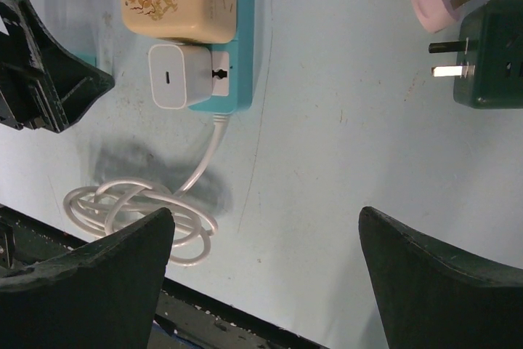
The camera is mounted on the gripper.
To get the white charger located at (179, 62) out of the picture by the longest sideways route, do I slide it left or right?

Right

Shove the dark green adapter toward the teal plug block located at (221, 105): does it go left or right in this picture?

Left

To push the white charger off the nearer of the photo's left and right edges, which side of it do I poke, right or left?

Right

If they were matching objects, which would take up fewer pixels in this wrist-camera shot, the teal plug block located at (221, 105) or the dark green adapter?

The teal plug block

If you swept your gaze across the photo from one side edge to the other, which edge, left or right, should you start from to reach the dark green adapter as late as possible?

Left

